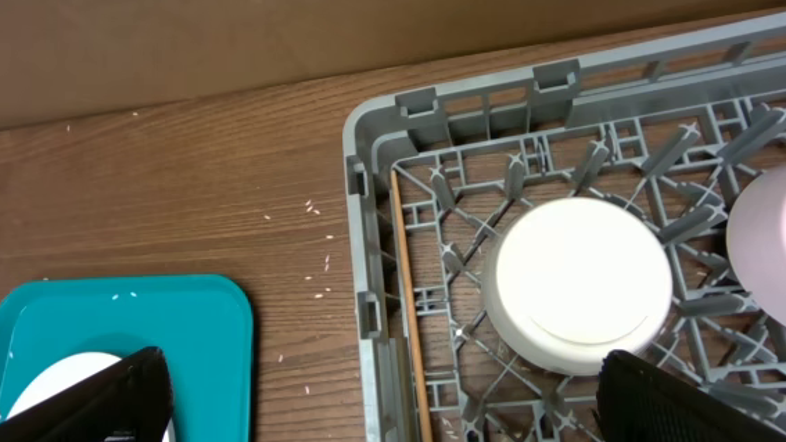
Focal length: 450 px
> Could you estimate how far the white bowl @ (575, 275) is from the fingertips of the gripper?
roughly 20.5 cm
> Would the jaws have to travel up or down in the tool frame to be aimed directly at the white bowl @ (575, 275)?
down
